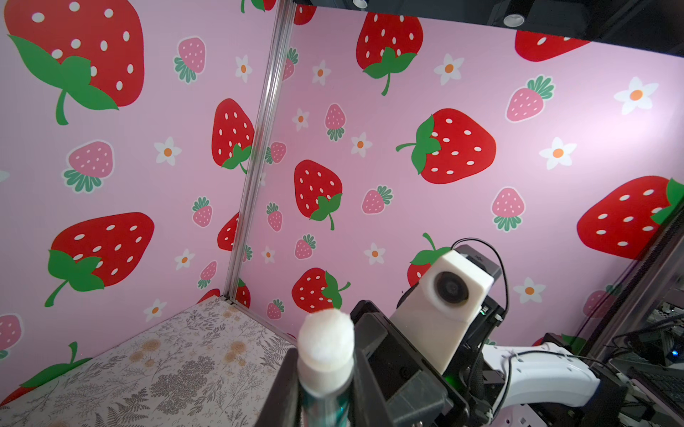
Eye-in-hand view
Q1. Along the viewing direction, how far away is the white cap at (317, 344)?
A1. around 65 mm

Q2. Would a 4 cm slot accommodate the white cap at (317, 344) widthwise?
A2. yes

